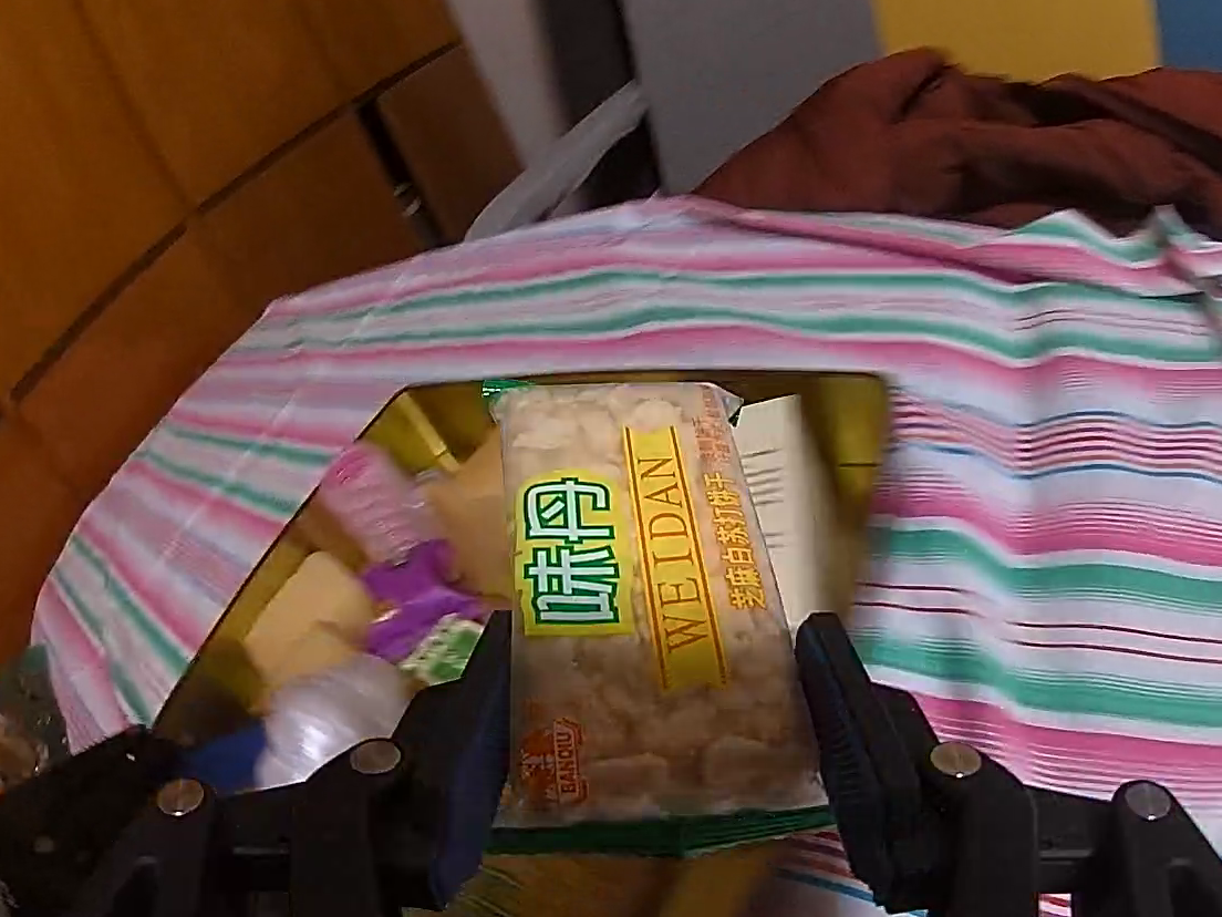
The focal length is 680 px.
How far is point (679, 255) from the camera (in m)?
0.46
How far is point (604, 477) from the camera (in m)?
0.13
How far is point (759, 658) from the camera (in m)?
0.11
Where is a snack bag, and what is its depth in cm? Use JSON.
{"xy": [655, 693], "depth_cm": 10.1}
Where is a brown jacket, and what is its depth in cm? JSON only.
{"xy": [901, 133], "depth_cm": 47.9}
